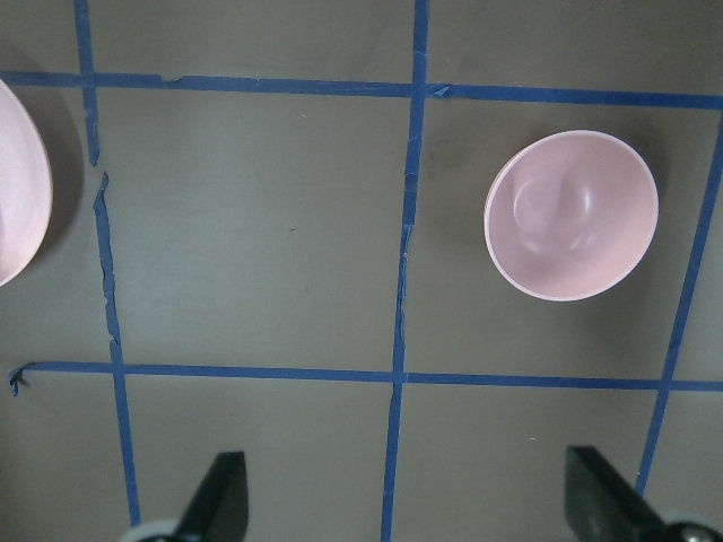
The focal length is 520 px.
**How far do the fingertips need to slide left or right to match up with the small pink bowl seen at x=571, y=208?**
Right 14.6 centimeters.

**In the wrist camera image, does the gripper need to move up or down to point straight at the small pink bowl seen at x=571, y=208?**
Up.

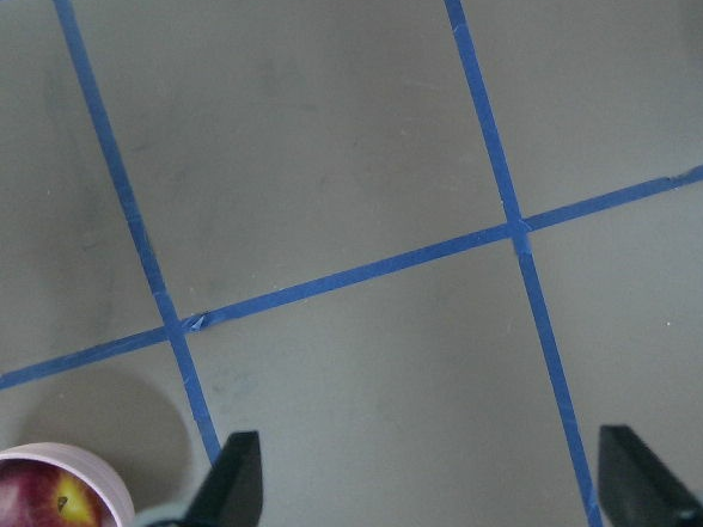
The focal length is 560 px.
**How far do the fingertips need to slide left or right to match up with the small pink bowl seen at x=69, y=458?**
Left 20.5 centimeters.

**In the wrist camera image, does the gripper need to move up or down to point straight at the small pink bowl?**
Down.

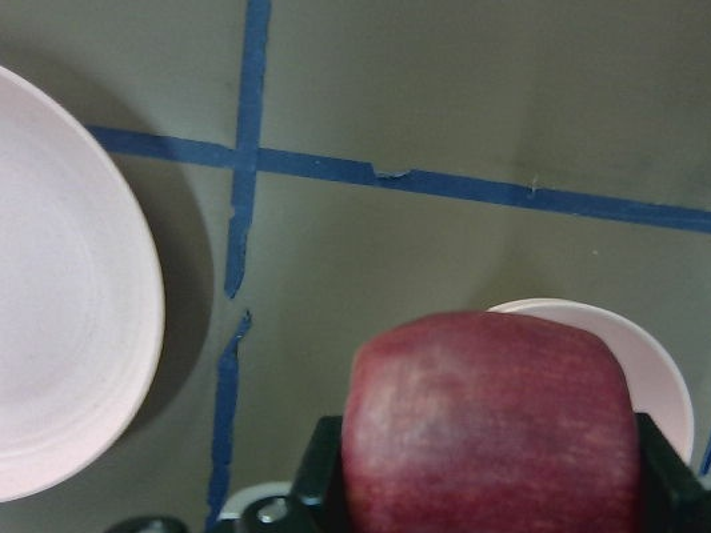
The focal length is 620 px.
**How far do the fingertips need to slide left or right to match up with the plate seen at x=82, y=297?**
Left 17.1 centimeters.

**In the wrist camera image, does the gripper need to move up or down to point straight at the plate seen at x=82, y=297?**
Up.

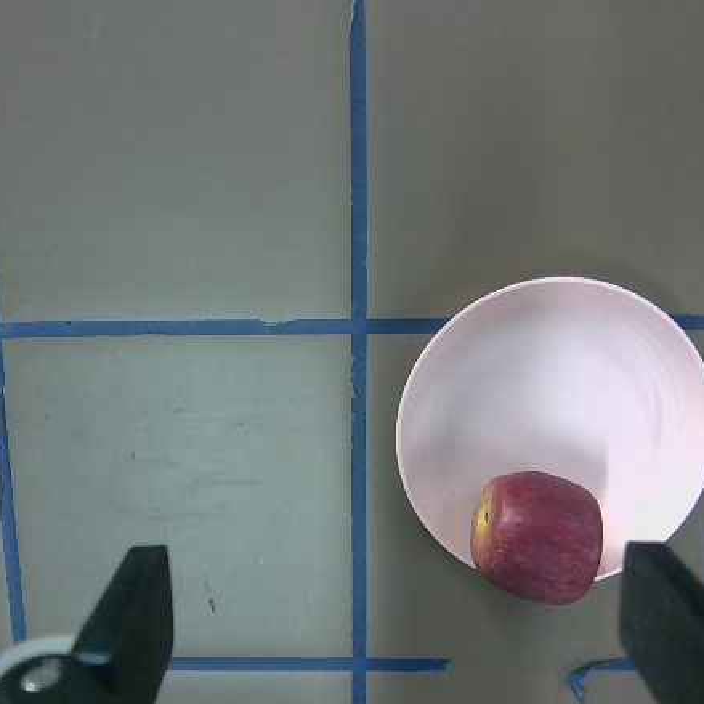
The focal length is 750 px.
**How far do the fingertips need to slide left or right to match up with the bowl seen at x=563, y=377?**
Right 12.4 centimeters.

